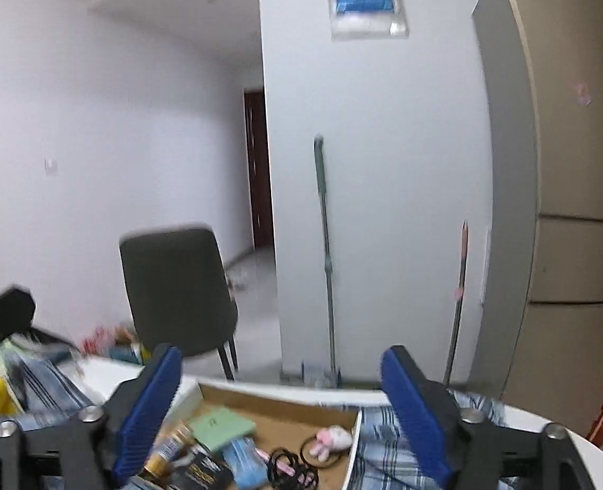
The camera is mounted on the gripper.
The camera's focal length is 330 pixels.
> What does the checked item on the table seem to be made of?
Fabric
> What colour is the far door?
Dark brown
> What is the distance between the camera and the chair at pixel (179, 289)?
Along the camera's viewing axis, the chair at pixel (179, 289) is 1.094 m out.
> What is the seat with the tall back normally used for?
Sitting on
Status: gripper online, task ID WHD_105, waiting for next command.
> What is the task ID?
WHD_105
